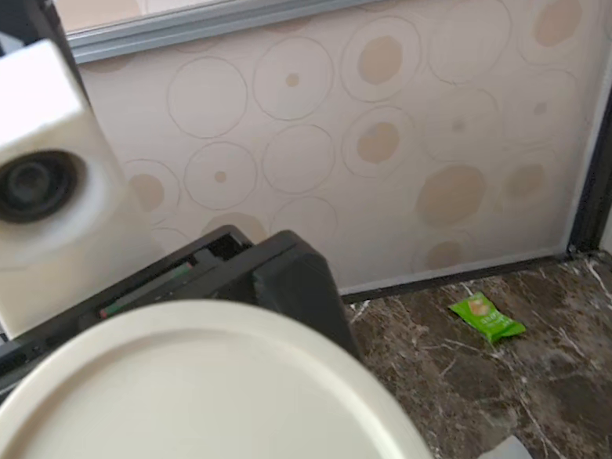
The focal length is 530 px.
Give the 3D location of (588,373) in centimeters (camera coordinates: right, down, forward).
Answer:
(33.4, 16.5, 73.1)

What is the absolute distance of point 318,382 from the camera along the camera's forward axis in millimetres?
89

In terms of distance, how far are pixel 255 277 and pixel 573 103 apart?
0.79 m

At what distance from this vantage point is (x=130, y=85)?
62.5 centimetres

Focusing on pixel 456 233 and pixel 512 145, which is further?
pixel 456 233

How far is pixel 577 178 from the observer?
89.7 cm

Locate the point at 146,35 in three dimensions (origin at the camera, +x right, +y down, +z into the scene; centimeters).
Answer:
(-18.4, -20.8, 57.9)

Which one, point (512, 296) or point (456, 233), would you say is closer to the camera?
point (512, 296)

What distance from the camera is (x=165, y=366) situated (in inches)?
3.33

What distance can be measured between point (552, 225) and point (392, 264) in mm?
258

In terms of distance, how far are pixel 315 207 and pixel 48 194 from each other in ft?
2.33

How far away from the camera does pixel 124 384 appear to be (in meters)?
0.08

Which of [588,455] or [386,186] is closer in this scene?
[588,455]

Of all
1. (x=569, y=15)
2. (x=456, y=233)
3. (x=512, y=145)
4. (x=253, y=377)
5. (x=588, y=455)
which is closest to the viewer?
(x=253, y=377)

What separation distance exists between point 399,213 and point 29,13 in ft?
2.55

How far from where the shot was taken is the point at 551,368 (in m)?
0.74

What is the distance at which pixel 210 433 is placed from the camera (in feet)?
0.27

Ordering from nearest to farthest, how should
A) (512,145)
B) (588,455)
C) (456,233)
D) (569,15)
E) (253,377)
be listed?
(253,377), (588,455), (569,15), (512,145), (456,233)

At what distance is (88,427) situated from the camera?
79 millimetres

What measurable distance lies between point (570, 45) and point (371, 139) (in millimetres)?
267

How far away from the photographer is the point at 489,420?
0.68 meters

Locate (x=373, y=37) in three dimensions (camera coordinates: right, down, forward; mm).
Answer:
(75, -222, 681)

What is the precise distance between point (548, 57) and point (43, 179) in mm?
784
